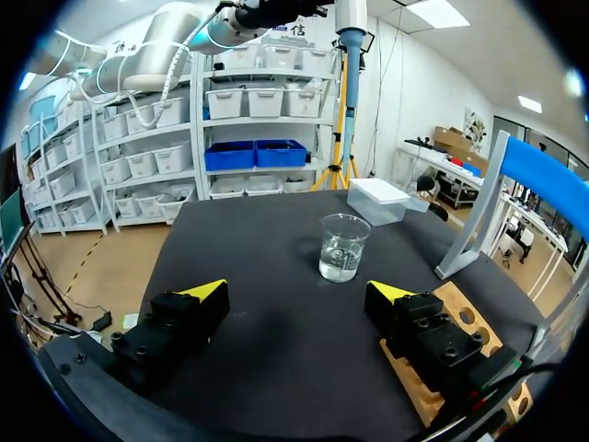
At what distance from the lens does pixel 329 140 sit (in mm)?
2082

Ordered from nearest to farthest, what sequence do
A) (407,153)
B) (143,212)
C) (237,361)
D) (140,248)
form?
(237,361)
(140,248)
(143,212)
(407,153)

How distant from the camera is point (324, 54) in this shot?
1.216 m

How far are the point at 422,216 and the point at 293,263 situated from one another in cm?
38.7

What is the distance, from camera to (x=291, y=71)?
124.4 centimetres

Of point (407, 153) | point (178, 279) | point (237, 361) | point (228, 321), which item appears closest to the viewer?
point (237, 361)

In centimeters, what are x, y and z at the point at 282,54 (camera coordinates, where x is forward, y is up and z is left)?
(118.0, 130.0, 13.2)

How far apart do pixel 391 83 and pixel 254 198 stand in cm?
262.0

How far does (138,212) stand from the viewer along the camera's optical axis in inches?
59.83

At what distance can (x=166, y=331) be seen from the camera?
60 mm

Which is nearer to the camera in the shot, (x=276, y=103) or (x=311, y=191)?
(x=311, y=191)

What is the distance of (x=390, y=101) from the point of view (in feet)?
6.804

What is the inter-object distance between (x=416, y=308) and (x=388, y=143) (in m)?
2.794

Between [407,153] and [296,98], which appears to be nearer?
[296,98]

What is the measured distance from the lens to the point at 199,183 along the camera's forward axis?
1521 millimetres

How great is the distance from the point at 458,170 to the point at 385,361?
188.7 cm

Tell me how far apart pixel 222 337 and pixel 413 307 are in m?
0.202

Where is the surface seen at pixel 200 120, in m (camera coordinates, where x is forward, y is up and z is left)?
(1.269, 0.751, 0.779)

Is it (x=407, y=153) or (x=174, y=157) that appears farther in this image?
(x=407, y=153)

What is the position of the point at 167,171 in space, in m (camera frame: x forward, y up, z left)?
(1.394, 0.378, 1.152)

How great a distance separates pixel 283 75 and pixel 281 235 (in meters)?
1.537

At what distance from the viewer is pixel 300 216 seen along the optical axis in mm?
430

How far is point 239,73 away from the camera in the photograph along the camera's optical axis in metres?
1.156
